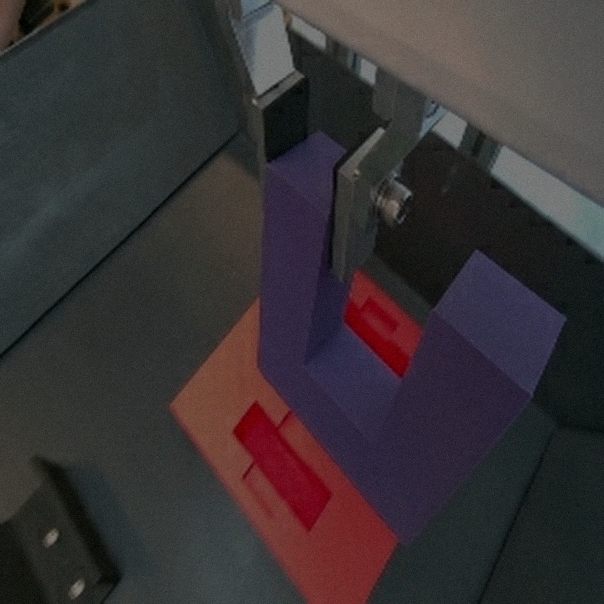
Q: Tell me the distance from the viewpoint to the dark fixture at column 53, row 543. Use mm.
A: 374
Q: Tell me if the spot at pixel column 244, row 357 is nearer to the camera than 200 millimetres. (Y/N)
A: N
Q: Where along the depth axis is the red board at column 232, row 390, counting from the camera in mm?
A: 386
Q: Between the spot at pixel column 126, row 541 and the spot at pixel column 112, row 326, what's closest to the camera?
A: spot at pixel column 126, row 541
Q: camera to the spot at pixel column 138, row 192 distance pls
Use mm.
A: 525
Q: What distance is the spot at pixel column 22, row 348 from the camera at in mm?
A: 465
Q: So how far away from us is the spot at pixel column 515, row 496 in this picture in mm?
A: 394
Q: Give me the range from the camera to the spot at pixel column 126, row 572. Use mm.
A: 372
